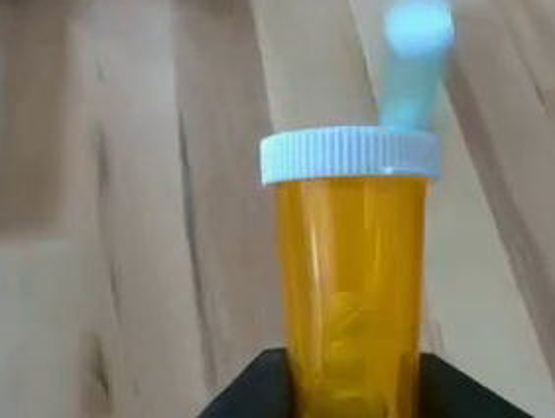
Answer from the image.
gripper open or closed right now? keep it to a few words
closed around an object
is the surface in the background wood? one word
Yes
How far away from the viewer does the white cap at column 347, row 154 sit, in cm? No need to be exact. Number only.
9
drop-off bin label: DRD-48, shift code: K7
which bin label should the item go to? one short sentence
It should go to the bin labelled DRD-48.
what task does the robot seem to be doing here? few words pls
picking up or moving a pill bottle
